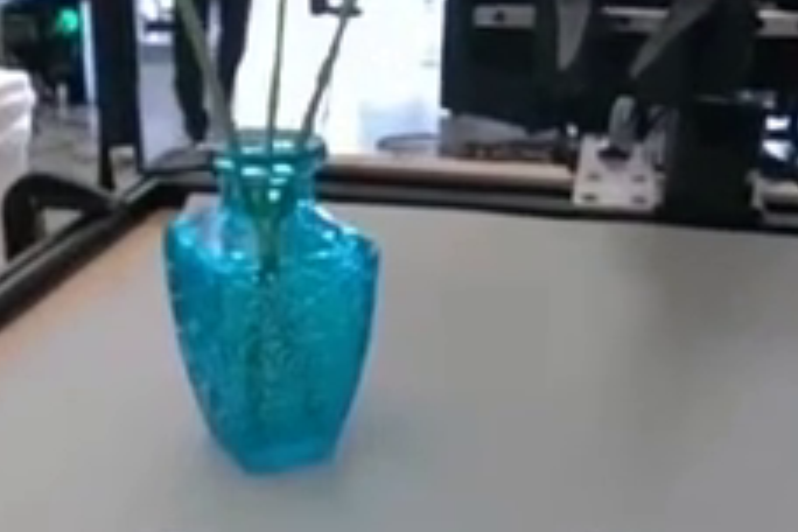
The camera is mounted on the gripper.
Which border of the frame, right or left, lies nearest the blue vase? Left
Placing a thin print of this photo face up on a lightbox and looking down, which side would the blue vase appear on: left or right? Left
